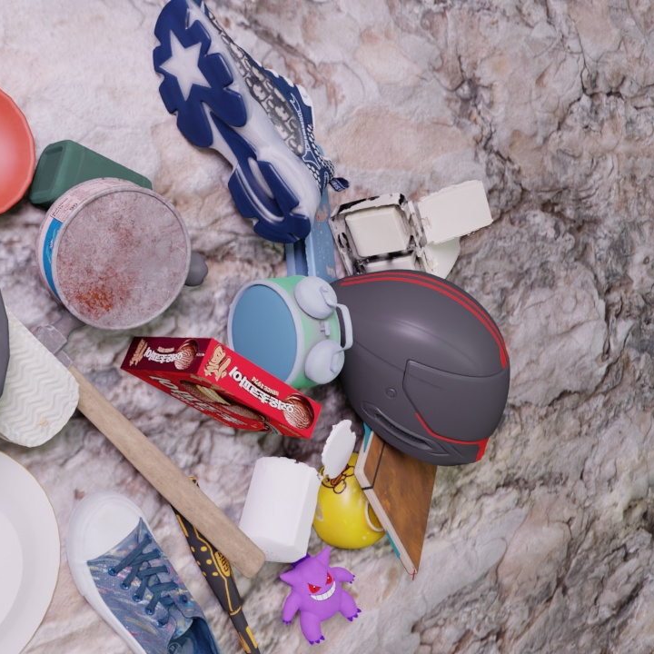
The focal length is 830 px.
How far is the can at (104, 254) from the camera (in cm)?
74.4
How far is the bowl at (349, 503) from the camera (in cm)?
101.5
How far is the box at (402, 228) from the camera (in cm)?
101.4
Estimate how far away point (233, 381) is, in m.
0.812
